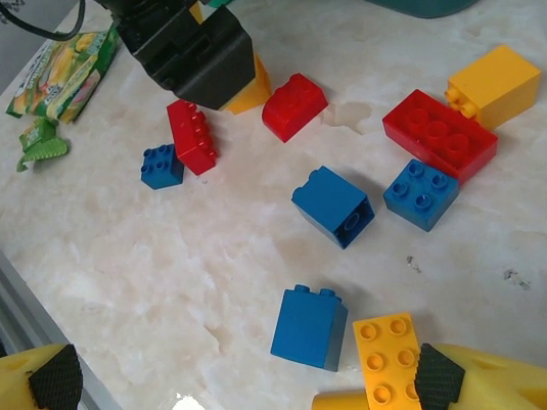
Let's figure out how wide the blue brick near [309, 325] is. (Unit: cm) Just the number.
4.0
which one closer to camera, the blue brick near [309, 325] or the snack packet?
blue brick
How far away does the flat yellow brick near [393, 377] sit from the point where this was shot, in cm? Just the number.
20.7
